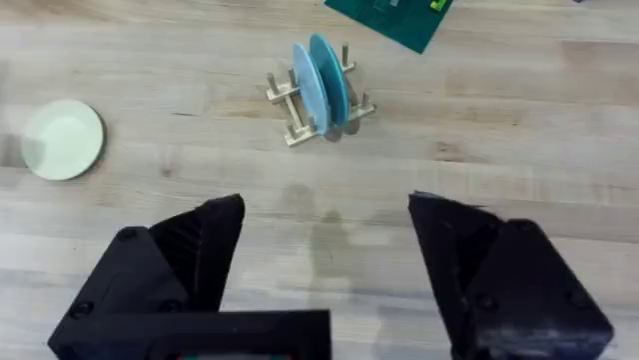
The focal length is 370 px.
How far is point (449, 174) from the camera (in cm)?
48.5
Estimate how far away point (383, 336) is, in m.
0.455
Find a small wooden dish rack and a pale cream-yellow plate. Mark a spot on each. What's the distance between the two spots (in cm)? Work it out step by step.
Small wooden dish rack: pixel (290, 110), depth ≈ 50.3 cm
Pale cream-yellow plate: pixel (61, 140), depth ≈ 51.1 cm
Offset across the image ≈ 32.3 cm
Depth offset = 51.1 − 50.3 = 0.8 cm
Straight-line distance = √(offset across the image² + depth offset²) = √(32.3² + 0.8²) = 32.3 cm
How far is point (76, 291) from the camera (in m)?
0.479
